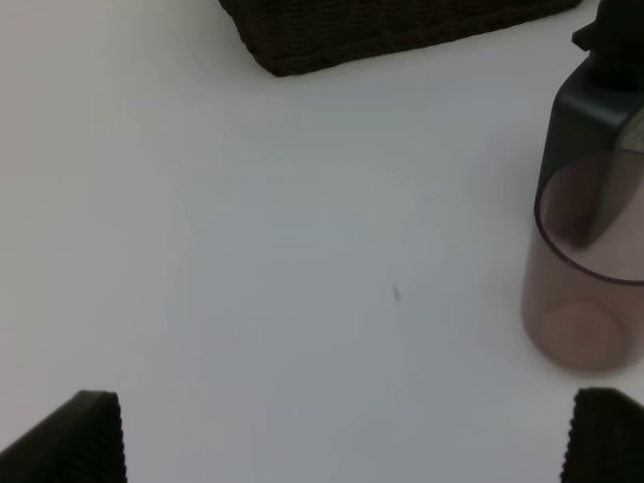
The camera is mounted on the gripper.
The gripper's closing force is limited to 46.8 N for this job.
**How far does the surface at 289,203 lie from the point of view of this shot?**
The camera sees the surface at 289,203 at a depth of 439 millimetres.

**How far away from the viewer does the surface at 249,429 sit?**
From where the picture was taken, the surface at 249,429 is about 359 millimetres away.

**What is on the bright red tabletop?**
The tabletop is white, not red.

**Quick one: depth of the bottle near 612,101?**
Measured from the camera, the bottle near 612,101 is 339 millimetres away.

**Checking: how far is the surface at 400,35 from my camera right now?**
Relative to the camera, the surface at 400,35 sits at a depth of 499 millimetres.

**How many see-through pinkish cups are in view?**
There is one see-through pinkish cup.

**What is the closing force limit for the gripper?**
The closing force limit is 46.8 N.

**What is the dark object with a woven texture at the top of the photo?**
It looks like a woven basket, only partly in view.

